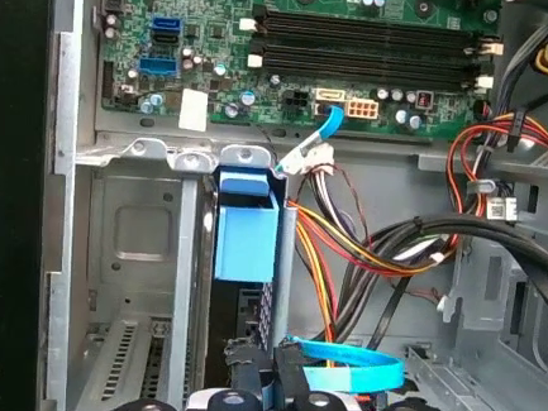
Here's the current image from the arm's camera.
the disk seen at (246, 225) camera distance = 7.1 inches
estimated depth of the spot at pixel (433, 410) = 4.4 inches
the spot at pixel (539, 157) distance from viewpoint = 12.4 inches
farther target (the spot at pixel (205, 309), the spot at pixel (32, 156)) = The spot at pixel (205, 309)
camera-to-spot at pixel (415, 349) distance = 14.6 inches
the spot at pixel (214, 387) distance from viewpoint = 7.6 inches
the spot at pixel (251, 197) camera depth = 7.2 inches
